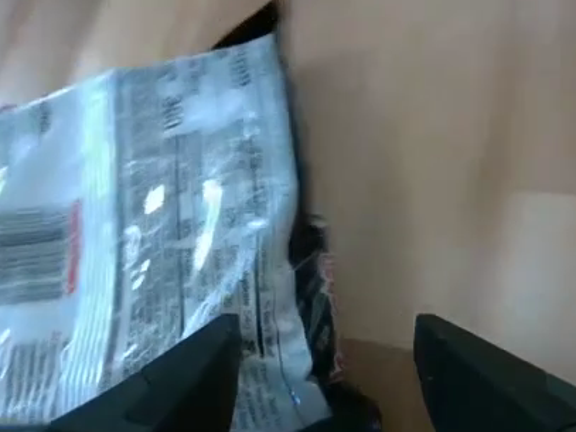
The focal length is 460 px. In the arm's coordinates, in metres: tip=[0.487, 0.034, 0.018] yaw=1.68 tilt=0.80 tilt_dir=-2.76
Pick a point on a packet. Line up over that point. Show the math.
Packet: at (135, 268)
Spot straight below the gripper: (334, 337)
Offset right in the picture ≈ -0.049 m
Offset up in the picture ≈ 0.018 m
Picture right, in the arm's axes = (cos(yaw), sin(yaw)) = (cos(1.68), sin(1.68)) = (-0.109, 0.994)
Picture up, in the arm's axes = (-sin(yaw), cos(yaw)) = (-0.994, -0.109)
Move = offset right × picture right + offset up × picture up = -0.049 × (-0.109, 0.994) + 0.018 × (-0.994, -0.109) = (-0.013, -0.051) m
New position = tip + move = (0.487, 0.034) + (-0.013, -0.051) = (0.474, -0.017) m
Length of the move = √((-0.013)² + (-0.051)²) = 0.053 m
Lined up before the move (within 0.02 m)? 0.053 ≥ 0.02, so no
